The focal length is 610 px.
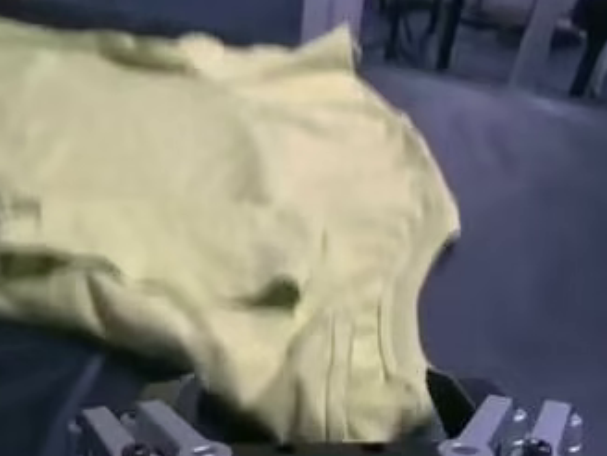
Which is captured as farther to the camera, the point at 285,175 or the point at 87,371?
the point at 285,175

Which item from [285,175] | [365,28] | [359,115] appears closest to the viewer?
[285,175]

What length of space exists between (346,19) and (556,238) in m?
0.912

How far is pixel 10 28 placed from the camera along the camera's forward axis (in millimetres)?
544

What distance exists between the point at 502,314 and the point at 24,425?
23.2 centimetres

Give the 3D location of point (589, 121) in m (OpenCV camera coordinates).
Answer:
(0.242, -0.090, 0.524)

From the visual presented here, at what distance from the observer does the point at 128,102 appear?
456 millimetres

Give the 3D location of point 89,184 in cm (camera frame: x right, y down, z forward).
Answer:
(-13.0, -2.6, 36.6)

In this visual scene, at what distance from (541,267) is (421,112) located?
0.192 m

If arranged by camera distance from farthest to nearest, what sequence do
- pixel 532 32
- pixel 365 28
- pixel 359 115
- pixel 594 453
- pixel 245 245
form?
1. pixel 365 28
2. pixel 532 32
3. pixel 359 115
4. pixel 245 245
5. pixel 594 453

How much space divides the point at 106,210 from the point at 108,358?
95mm

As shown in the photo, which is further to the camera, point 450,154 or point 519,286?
point 450,154

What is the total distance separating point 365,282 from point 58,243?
156 mm

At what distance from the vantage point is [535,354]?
299mm

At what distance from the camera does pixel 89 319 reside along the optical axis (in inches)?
10.76

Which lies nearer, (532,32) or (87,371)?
(87,371)

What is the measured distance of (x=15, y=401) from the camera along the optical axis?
0.798ft

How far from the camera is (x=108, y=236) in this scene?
310 mm

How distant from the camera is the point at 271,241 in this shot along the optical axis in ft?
1.103

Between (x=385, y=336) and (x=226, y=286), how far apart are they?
83mm

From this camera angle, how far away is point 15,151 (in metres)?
0.386

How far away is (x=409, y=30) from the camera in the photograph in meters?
3.131

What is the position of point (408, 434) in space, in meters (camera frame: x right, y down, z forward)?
(0.046, 0.092, 0.270)
